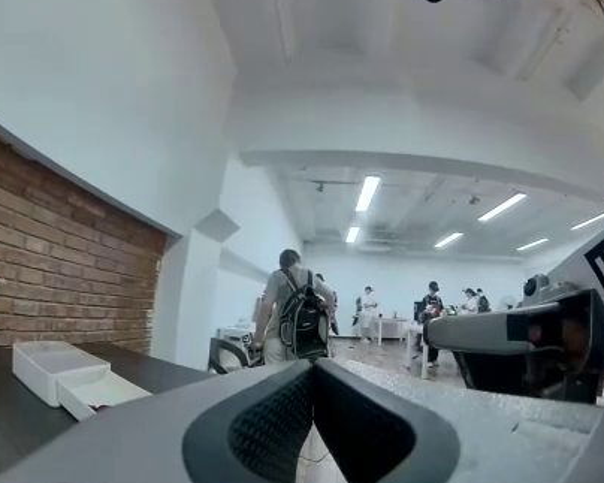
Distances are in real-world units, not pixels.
The spot at pixel (238, 232) and the spot at pixel (441, 241) are 15.8ft apart.
From the lens, the spot at pixel (477, 81) is about 5.4ft away.
Comparing the spot at pixel (441, 241) with the spot at pixel (440, 163), the nearer to the camera is the spot at pixel (440, 163).
From the viewpoint of this photo, the spot at pixel (268, 189) is 10.6ft away.
